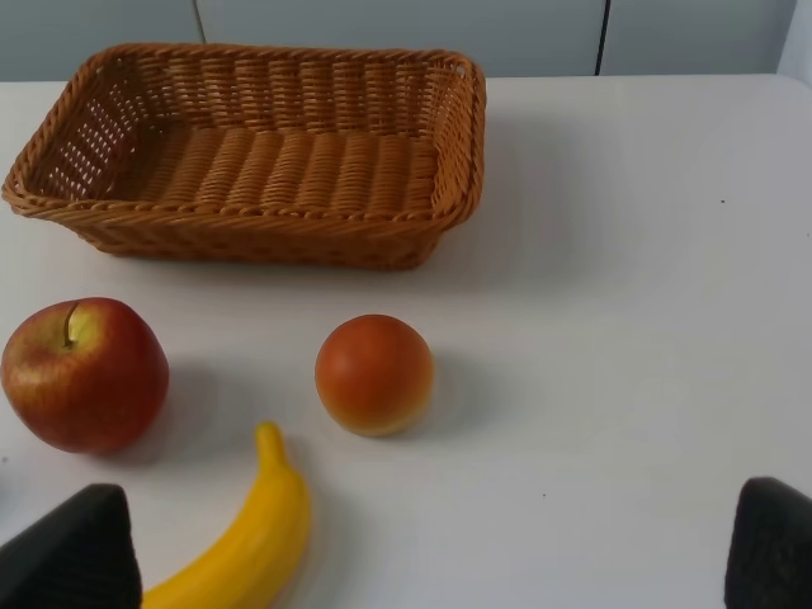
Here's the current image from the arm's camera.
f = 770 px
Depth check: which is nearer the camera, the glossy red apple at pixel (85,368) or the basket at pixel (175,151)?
the glossy red apple
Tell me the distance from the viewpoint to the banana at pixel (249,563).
~34.9 cm
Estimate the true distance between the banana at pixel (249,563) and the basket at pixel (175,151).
~37.0 cm
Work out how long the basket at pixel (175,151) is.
~29.8 cm
